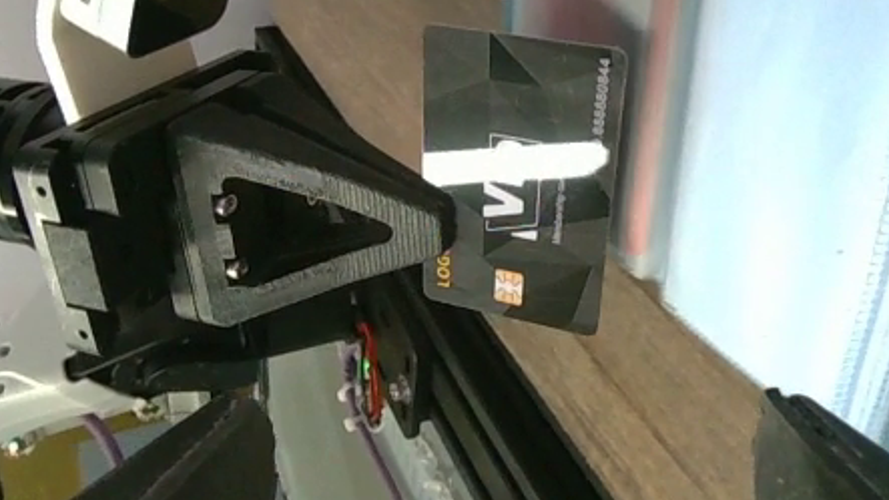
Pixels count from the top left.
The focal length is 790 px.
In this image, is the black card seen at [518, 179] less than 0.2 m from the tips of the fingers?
yes
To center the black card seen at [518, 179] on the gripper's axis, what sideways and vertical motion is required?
right 0.001 m and down 0.023 m
